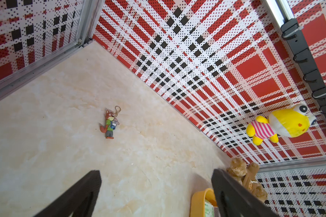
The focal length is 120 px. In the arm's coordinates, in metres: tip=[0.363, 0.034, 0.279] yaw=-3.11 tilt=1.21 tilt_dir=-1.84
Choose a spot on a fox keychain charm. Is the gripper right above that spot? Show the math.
Fox keychain charm: pixel (110, 123)
Spot straight below the gripper: (78, 193)
Gap right in the image ≈ 0.026 m
Gap up in the image ≈ 0.159 m
Image right, in the arm's axes = (cos(yaw), sin(yaw)) = (cos(-3.11), sin(-3.11)) = (-1.000, -0.032)
Image up, in the arm's axes = (-sin(yaw), cos(yaw)) = (0.032, -1.000)
Move = gap right * image right + gap up * image up = 0.026 * (-1.000, -0.032) + 0.159 * (0.032, -1.000) = (-0.021, -0.160) m
Target = tip + move = (0.363, 0.034) + (-0.021, -0.160) = (0.342, -0.126) m
Distance to move = sqrt((-0.021)^2 + (-0.160)^2) = 0.161 m
Lined up (within 0.02 m)? 0.161 >= 0.02, so no
